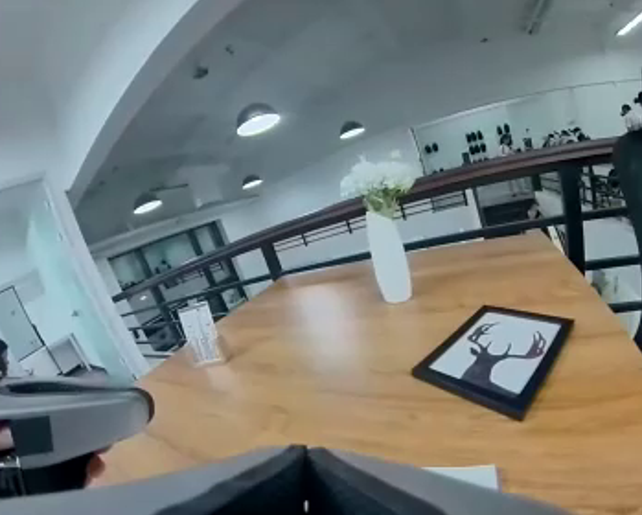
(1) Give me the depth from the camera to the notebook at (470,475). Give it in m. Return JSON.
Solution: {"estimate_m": 0.2}
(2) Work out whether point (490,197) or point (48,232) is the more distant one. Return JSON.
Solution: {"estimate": "point (490,197)"}
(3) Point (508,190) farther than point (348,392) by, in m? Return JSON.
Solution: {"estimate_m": 4.9}
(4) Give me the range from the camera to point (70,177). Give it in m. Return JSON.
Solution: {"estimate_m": 2.1}
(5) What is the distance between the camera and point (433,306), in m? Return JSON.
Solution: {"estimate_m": 0.5}
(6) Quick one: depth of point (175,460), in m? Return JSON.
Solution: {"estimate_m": 0.3}
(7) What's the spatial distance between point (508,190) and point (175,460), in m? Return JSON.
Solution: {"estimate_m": 6.6}
